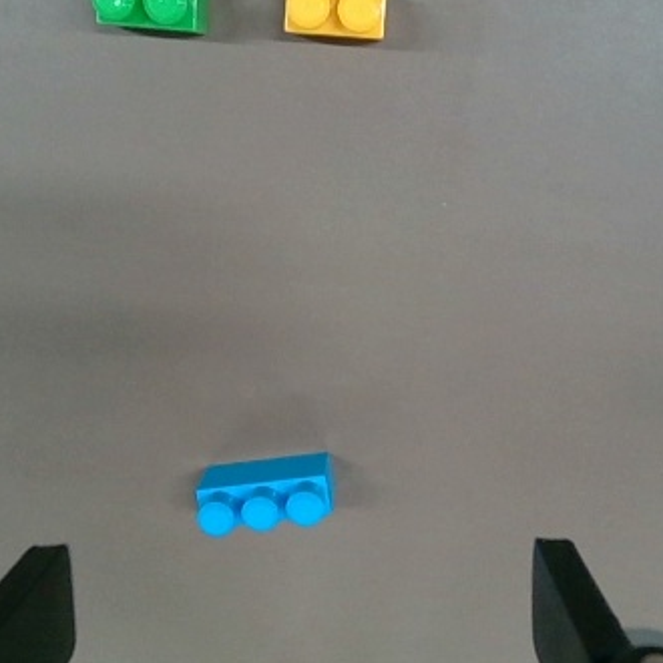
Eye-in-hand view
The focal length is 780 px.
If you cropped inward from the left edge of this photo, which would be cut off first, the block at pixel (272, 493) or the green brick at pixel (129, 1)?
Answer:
the green brick
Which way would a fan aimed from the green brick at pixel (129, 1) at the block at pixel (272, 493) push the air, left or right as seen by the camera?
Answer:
right
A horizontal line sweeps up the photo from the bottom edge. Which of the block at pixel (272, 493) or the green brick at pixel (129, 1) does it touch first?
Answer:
the block
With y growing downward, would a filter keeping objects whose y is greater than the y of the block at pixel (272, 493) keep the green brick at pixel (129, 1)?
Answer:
no
